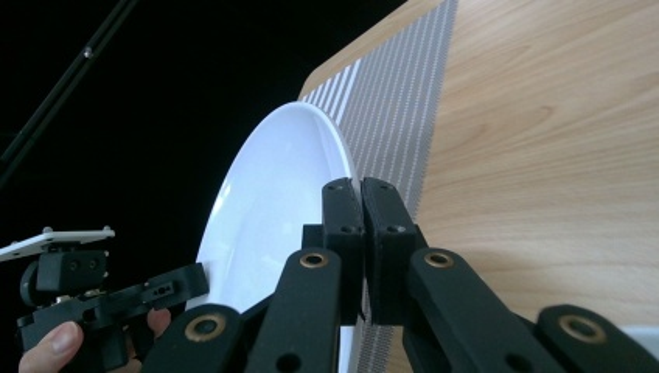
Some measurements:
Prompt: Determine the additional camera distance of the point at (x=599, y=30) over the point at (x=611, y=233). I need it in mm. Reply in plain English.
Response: Depth-wise, the point at (x=599, y=30) exceeds the point at (x=611, y=233) by 51 millimeters.

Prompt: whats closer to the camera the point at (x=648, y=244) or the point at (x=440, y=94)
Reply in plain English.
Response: Of the point at (x=648, y=244) and the point at (x=440, y=94), the lower depth value goes to the point at (x=648, y=244).

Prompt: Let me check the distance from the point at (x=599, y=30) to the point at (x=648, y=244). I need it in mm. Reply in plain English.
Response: As the crow flies, the point at (x=599, y=30) to the point at (x=648, y=244) is 136 millimeters.

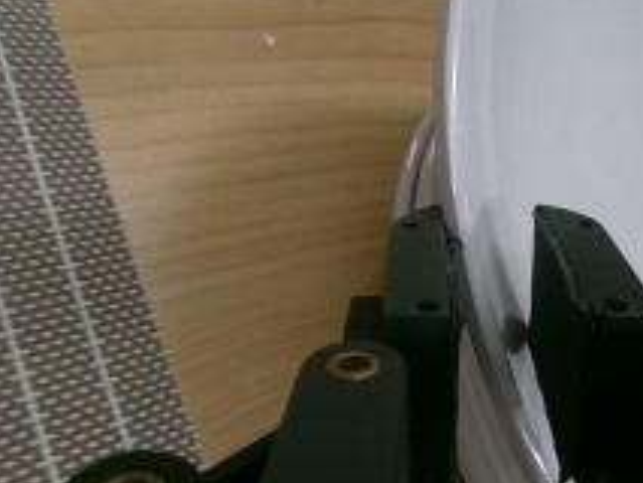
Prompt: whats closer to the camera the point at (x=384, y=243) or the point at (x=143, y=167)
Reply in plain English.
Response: Of the point at (x=384, y=243) and the point at (x=143, y=167), the lower depth value goes to the point at (x=143, y=167).

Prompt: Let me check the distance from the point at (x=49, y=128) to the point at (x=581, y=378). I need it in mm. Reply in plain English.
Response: As the crow flies, the point at (x=49, y=128) to the point at (x=581, y=378) is 118 millimeters.

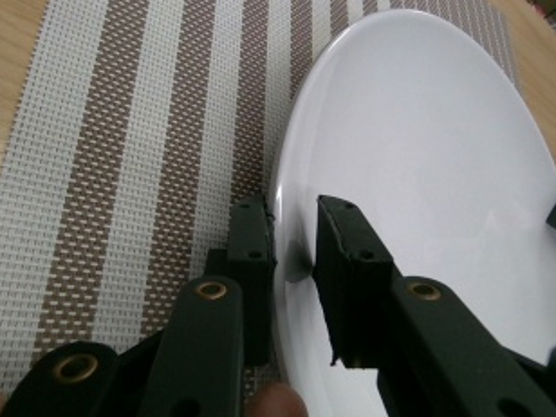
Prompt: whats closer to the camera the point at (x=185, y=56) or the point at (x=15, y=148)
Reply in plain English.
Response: Of the point at (x=185, y=56) and the point at (x=15, y=148), the lower depth value goes to the point at (x=15, y=148).

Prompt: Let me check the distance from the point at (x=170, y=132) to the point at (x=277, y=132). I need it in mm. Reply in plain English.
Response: As the crow flies, the point at (x=170, y=132) to the point at (x=277, y=132) is 40 millimeters.

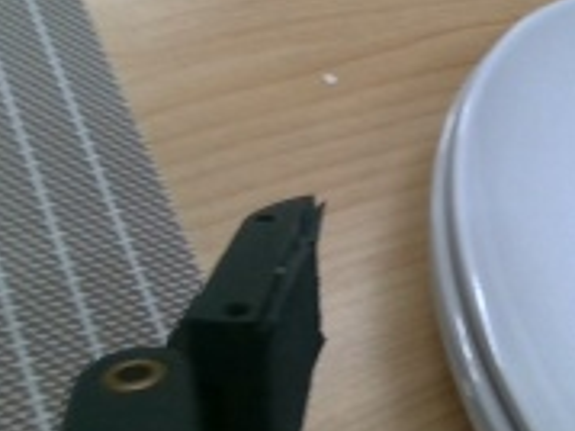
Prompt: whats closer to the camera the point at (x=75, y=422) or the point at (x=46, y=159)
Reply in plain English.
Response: Of the point at (x=75, y=422) and the point at (x=46, y=159), the lower depth value goes to the point at (x=75, y=422).

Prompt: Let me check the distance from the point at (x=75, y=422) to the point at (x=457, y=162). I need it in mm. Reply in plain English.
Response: As the crow flies, the point at (x=75, y=422) to the point at (x=457, y=162) is 113 millimeters.

